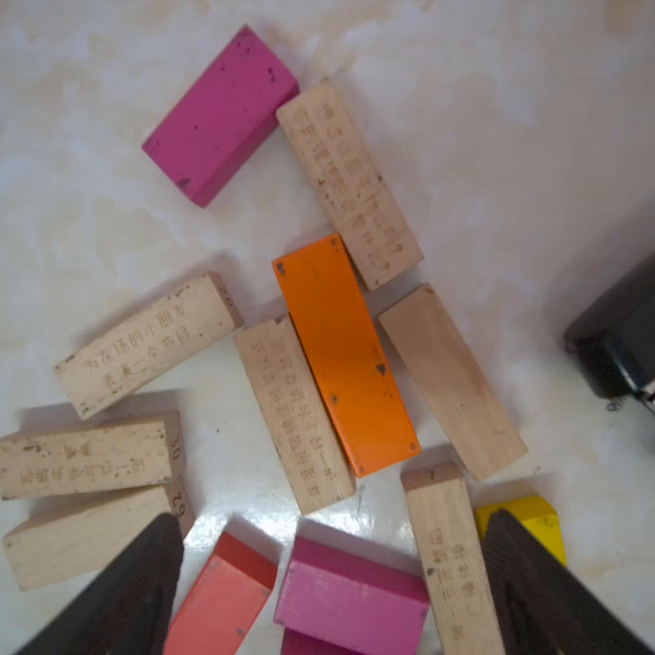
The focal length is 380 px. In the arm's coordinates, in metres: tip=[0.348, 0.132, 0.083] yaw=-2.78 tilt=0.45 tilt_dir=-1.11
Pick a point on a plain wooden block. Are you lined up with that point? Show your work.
Plain wooden block: pixel (194, 316)
Going straight down, the gripper lands at: (335, 450)
Gap right in the picture ≈ -0.058 m
Gap up in the picture ≈ 0.051 m
Picture right, in the arm's axes = (cos(yaw), sin(yaw)) = (cos(-2.78), sin(-2.78)) = (-0.935, -0.354)
Picture up, in the arm's axes = (-sin(yaw), cos(yaw)) = (0.354, -0.935)
Move = gap right · picture right + gap up · picture up = -0.058 · (-0.935, -0.354) + 0.051 · (0.354, -0.935) = (0.072, -0.027) m
Target = tip + move = (0.348, 0.132) + (0.072, -0.027) = (0.420, 0.105) m
Distance to move = √(0.072² + (-0.027)²) = 0.077 m
Lined up (within 0.02 m)? 0.077 ≥ 0.02, so no
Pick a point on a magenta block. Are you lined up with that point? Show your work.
Magenta block: pixel (220, 122)
Going straight down, the gripper lands at: (335, 450)
Gap right in the picture ≈ -0.045 m
Gap up in the picture ≈ 0.121 m
Picture right, in the arm's axes = (cos(yaw), sin(yaw)) = (cos(-2.78), sin(-2.78)) = (-0.935, -0.354)
Picture up, in the arm's axes = (-sin(yaw), cos(yaw)) = (0.354, -0.935)
Move = gap right · picture right + gap up · picture up = -0.045 · (-0.935, -0.354) + 0.121 · (0.354, -0.935) = (0.085, -0.097) m
Target = tip + move = (0.348, 0.132) + (0.085, -0.097) = (0.433, 0.035) m
Distance to move = √(0.085² + (-0.097)²) = 0.129 m
Lined up (within 0.02 m)? 0.129 ≥ 0.02, so no
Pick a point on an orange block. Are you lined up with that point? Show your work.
Orange block: pixel (314, 272)
Going straight down, the gripper lands at: (335, 450)
Gap right in the picture ≈ -0.009 m
Gap up in the picture ≈ 0.067 m
Picture right, in the arm's axes = (cos(yaw), sin(yaw)) = (cos(-2.78), sin(-2.78)) = (-0.935, -0.354)
Picture up, in the arm's axes = (-sin(yaw), cos(yaw)) = (0.354, -0.935)
Move = gap right · picture right + gap up · picture up = -0.009 · (-0.935, -0.354) + 0.067 · (0.354, -0.935) = (0.032, -0.059) m
Target = tip + move = (0.348, 0.132) + (0.032, -0.059) = (0.380, 0.073) m
Distance to move = √(0.032² + (-0.059)²) = 0.067 m
Lined up (within 0.02 m)? 0.067 ≥ 0.02, so no
